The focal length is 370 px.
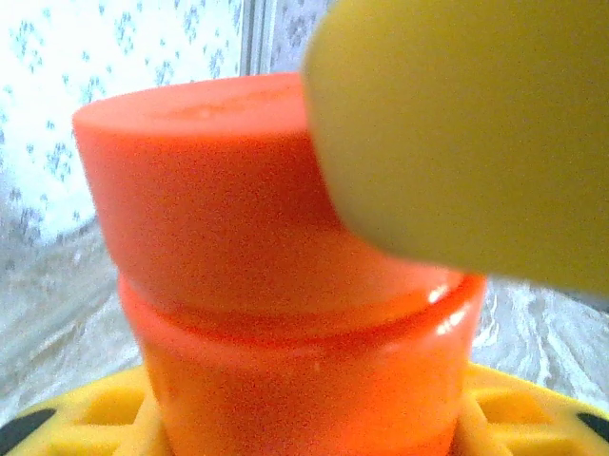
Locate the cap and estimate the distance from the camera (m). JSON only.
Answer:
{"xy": [219, 199], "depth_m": 0.037}

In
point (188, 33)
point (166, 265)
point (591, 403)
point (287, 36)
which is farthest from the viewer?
point (287, 36)

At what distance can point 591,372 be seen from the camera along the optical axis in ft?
1.510

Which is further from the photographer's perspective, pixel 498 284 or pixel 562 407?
pixel 498 284

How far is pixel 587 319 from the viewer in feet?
1.752

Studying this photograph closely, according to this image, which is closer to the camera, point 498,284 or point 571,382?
point 571,382

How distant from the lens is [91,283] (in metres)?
0.436

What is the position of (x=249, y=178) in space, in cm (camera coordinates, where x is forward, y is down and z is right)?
(3.6, -0.5, -0.6)

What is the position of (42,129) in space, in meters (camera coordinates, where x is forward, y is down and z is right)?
(0.412, -0.111, -0.298)

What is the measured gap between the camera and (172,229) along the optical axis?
4.0 centimetres

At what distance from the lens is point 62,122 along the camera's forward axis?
1.406 feet

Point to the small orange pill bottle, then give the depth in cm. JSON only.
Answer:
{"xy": [304, 380], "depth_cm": 4.5}

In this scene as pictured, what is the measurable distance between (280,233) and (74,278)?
1.597 ft

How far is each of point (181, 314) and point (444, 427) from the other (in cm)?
4.3

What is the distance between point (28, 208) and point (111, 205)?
1.632 ft

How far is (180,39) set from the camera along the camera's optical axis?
1.744 feet

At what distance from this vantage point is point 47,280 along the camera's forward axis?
42.8 centimetres

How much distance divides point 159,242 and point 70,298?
17.98 inches

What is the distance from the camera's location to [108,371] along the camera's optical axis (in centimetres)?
36.1
